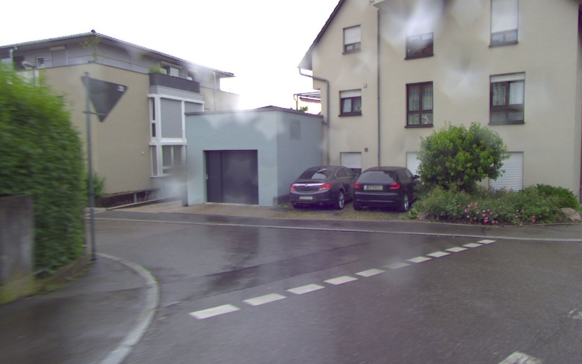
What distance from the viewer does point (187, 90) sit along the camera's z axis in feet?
87.5

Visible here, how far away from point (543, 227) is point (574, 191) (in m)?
3.55

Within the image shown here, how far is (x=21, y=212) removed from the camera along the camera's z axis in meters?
4.65

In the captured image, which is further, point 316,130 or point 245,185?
point 316,130

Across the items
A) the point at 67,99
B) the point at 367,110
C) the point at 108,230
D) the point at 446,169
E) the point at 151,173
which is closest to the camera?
the point at 67,99

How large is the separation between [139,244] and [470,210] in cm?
867

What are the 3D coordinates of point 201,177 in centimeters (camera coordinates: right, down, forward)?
(-370, -16, 1706)

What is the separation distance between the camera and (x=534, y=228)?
10337 mm

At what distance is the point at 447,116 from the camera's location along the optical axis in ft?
53.8

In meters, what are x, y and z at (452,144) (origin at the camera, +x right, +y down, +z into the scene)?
(4.93, -1.11, 12.72)

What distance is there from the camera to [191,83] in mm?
27402

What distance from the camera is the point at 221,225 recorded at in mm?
12275

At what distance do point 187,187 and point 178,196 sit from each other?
10.5ft

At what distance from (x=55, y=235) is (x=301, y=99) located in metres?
18.4

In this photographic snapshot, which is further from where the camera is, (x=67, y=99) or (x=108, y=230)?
(x=108, y=230)

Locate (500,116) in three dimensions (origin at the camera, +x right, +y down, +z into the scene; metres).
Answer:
(7.87, -2.38, 15.61)

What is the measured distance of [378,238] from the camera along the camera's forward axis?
9581 mm

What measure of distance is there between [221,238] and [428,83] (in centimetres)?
1151

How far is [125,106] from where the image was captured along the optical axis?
22551 millimetres

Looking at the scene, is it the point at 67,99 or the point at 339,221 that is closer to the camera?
the point at 67,99

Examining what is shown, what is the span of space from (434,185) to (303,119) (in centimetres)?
648

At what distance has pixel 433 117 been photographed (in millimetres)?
17023

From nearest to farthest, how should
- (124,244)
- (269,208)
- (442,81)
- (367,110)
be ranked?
(124,244) → (269,208) → (442,81) → (367,110)
